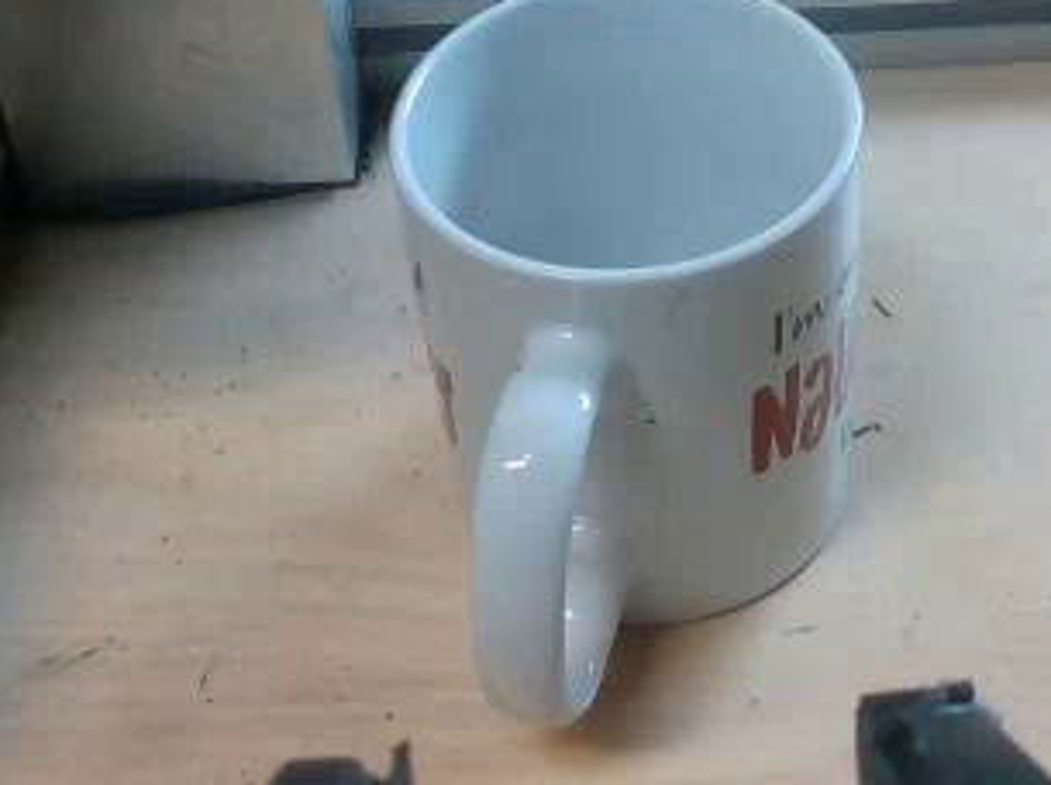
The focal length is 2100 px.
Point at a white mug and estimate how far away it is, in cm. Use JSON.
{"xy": [632, 321], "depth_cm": 33.9}
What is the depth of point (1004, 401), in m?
0.436
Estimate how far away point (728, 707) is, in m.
0.390
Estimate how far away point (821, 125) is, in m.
0.368
